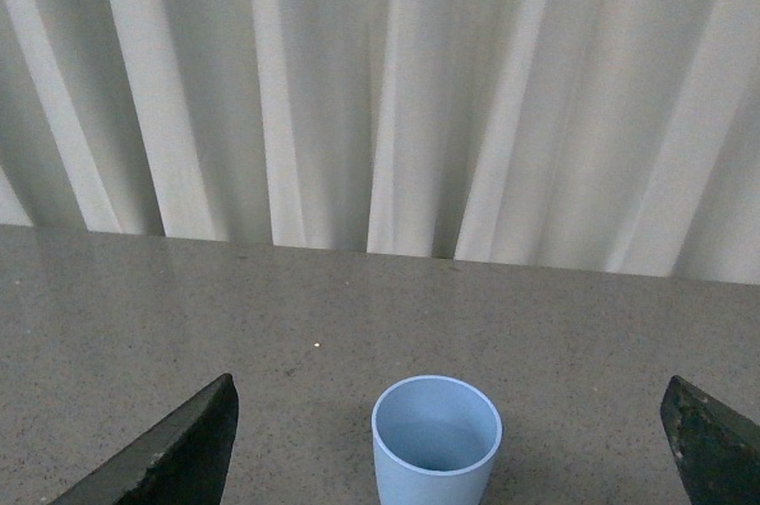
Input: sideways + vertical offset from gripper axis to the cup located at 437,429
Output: The gripper should go 1 inch to the right and 8 inches down.
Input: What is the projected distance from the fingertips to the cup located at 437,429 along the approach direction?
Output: Around 7 inches to go.
